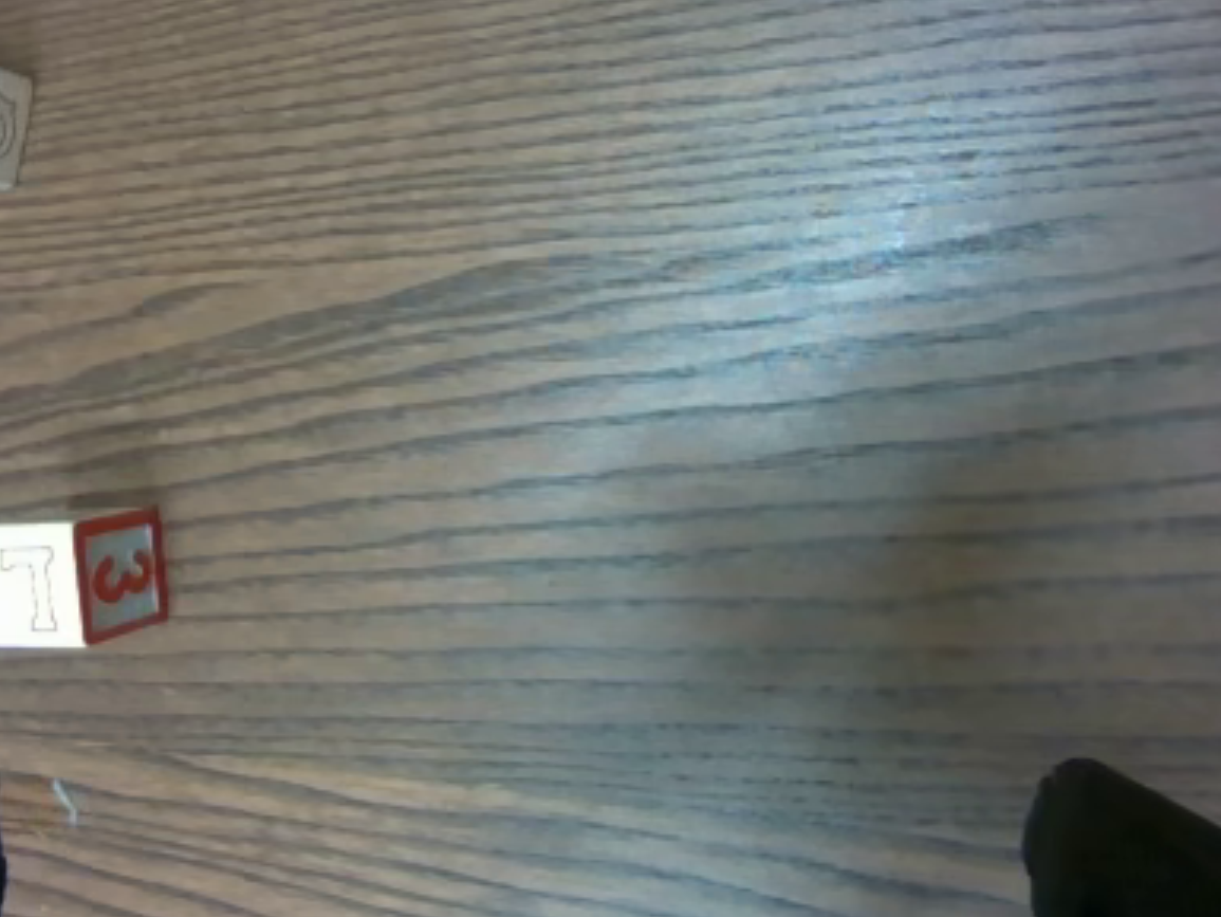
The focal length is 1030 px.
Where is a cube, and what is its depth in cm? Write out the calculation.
Pixel: (74, 575)
Edge pixels: (65, 520), (78, 646)
Apparent size = √((78 − 65)² + (646 − 520)²) = 127 px
Actual size ≈ 2.9 cm
Depth = focal length × actual size ÷ apparent size = 1030 × 2.9 ÷ 127 = 23.5 cm
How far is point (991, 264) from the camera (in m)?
0.196
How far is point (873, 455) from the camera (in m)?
0.206
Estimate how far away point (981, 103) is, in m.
0.195
